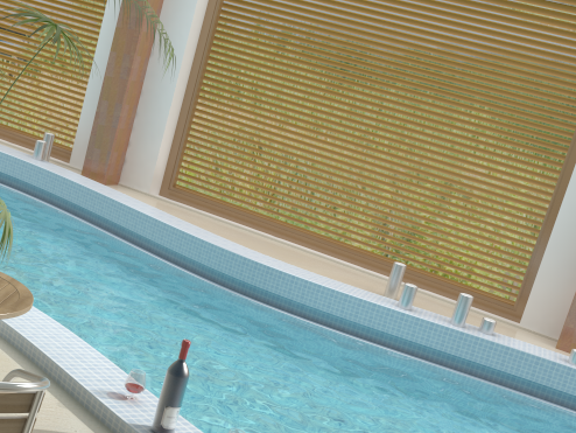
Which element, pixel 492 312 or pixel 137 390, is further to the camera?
pixel 492 312

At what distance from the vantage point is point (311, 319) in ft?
28.3

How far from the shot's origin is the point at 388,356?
8.19 metres

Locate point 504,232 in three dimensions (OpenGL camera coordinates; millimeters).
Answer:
(3686, -296, -18238)

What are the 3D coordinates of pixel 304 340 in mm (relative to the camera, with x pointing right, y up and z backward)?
(128, -951, -7958)

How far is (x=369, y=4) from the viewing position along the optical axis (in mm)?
10316

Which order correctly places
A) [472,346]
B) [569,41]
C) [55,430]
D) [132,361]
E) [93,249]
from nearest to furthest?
[55,430] → [132,361] → [472,346] → [93,249] → [569,41]

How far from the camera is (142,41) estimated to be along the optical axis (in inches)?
414

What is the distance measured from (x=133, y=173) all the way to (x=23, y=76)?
216 cm

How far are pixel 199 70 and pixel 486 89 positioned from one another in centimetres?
289

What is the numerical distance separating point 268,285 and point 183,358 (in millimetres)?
4214

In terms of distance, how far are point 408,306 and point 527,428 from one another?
1.49m

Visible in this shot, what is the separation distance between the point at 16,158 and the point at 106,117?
101 cm

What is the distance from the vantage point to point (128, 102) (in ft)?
34.8

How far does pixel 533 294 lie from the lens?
9.33 metres

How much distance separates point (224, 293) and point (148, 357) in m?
2.24

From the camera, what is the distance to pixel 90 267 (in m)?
8.27

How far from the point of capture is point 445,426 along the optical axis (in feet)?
22.5

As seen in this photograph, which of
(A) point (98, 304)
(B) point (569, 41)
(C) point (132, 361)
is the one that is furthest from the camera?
(B) point (569, 41)

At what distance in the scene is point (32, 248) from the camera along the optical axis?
8.36m

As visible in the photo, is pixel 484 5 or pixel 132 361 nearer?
pixel 132 361

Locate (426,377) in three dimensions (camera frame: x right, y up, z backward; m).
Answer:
(1.04, -1.22, -7.90)
